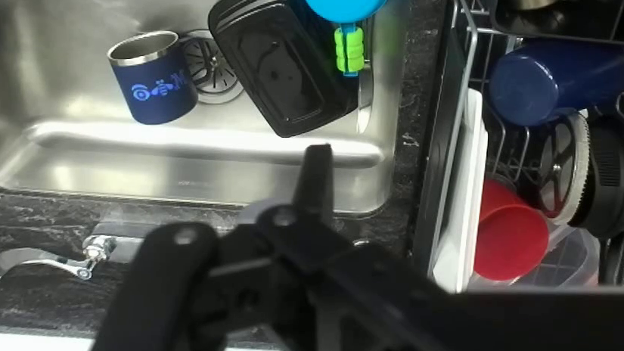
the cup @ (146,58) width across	8.3cm
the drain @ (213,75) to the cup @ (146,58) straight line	10.4cm
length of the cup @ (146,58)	11.7cm
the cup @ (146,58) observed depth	67.6cm
